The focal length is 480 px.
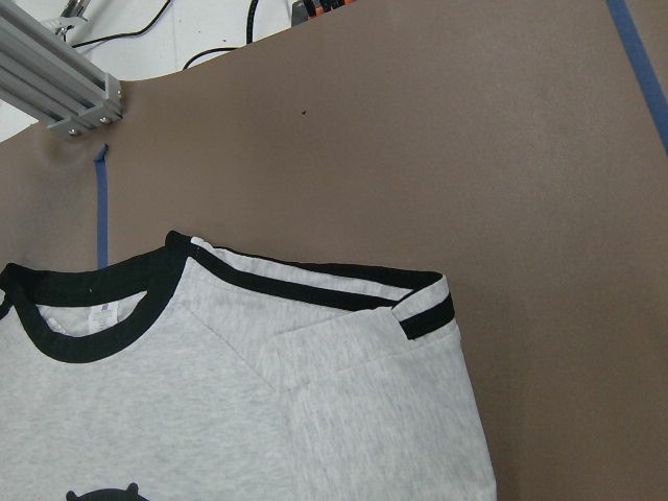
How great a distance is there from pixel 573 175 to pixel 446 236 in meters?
0.08

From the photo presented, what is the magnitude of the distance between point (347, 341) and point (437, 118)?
6.32 inches

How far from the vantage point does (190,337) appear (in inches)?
13.45

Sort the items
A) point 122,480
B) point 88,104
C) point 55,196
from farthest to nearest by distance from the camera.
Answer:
point 55,196, point 88,104, point 122,480

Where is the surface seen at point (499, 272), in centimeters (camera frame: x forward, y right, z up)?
(28.8, 9.8, -1.4)

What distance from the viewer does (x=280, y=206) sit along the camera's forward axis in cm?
34.8

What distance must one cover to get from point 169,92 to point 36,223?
164 mm

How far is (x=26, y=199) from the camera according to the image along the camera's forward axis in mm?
431

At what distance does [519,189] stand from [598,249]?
5.7 cm

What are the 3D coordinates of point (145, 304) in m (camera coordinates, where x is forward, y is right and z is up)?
(0.358, -0.141, -0.041)

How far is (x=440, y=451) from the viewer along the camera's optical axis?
0.27 metres

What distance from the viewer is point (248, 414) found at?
0.31 metres

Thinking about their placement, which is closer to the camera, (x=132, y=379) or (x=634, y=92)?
(x=634, y=92)

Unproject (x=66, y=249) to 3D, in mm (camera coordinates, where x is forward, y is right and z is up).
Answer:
(401, -224, -1)

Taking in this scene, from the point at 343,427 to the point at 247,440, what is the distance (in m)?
0.07

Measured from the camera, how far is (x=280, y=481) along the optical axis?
0.30 meters

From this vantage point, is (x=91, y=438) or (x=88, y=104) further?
(x=88, y=104)

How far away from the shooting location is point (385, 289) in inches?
11.98

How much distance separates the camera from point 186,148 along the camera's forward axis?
15.25 inches

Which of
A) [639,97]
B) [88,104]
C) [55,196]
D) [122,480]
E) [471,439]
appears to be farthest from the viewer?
[55,196]

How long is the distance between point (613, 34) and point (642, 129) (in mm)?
68

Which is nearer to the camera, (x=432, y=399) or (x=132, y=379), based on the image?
(x=432, y=399)

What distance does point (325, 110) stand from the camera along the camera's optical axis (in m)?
0.36
